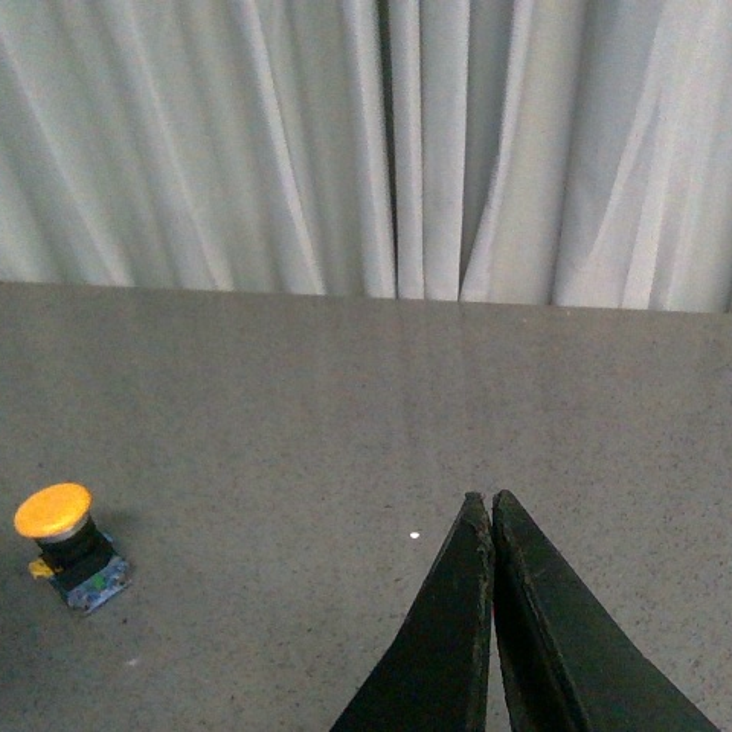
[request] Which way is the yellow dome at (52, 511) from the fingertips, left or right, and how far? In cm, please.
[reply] left by 22
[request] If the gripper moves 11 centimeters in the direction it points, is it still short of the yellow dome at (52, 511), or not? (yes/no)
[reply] yes
